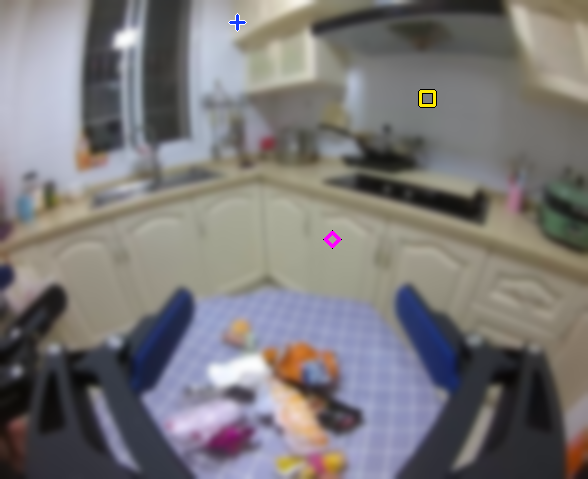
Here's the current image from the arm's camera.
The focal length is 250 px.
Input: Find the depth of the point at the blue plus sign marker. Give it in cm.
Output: 132.3 cm
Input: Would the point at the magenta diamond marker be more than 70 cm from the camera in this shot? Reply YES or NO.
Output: YES
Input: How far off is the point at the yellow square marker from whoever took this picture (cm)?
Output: 104.5 cm
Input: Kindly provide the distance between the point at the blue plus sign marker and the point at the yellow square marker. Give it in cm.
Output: 146.4 cm
